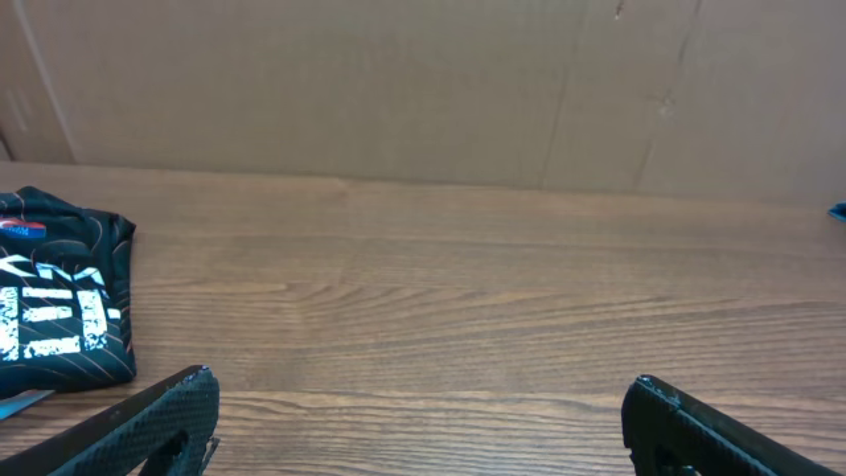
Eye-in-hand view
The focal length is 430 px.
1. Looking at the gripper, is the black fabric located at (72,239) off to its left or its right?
The answer is left.
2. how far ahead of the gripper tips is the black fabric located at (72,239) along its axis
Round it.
9 in along the approach axis.
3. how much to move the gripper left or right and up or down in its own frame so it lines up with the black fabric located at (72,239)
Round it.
It's 11 in to the left and 3 in down.
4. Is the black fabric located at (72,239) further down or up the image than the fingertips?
The black fabric located at (72,239) is further up in the image.
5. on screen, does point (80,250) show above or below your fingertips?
Point (80,250) appears above the fingertips in the picture.
